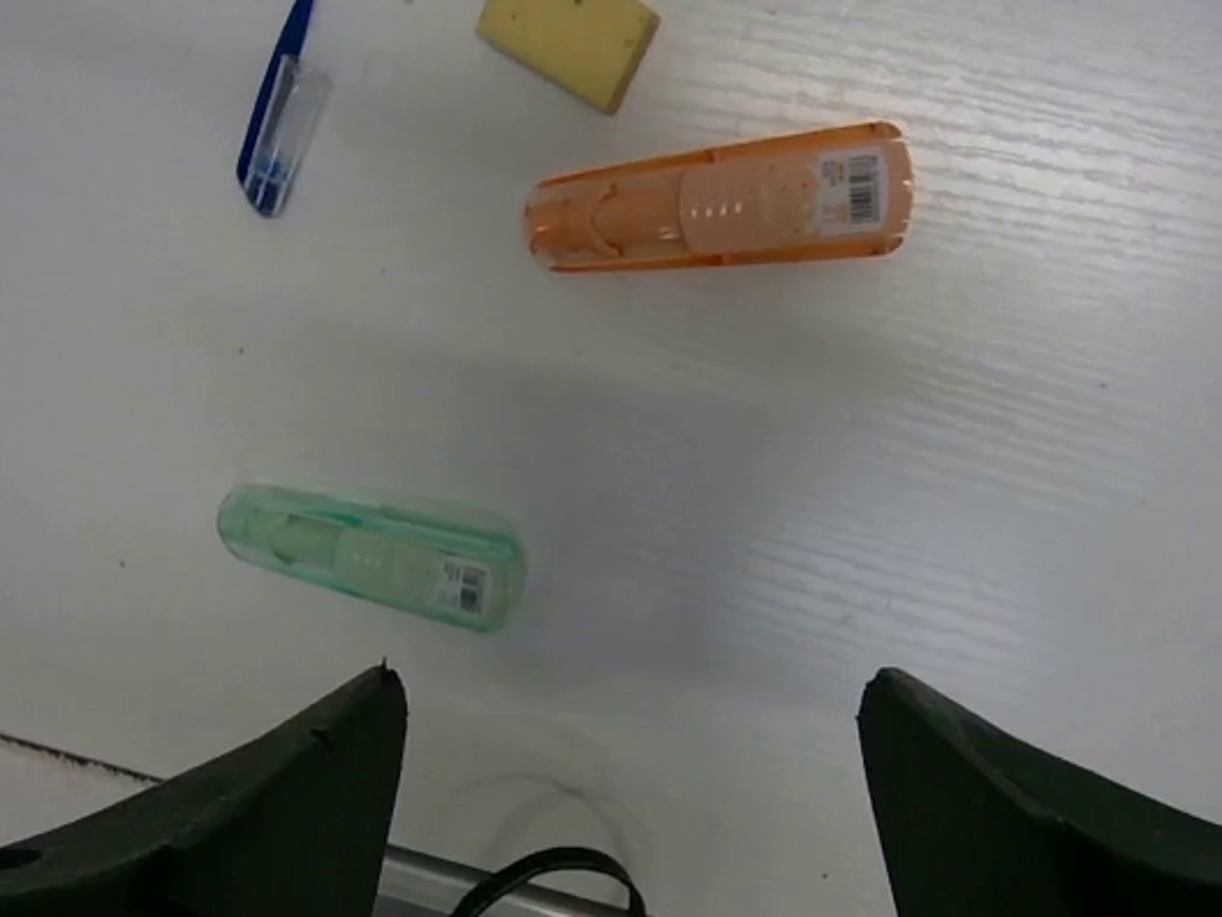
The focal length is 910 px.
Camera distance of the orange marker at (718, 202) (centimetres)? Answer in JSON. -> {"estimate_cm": 19.8}
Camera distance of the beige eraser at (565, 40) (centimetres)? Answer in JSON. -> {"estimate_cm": 19.0}
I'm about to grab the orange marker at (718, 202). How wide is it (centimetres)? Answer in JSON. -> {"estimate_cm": 2.5}
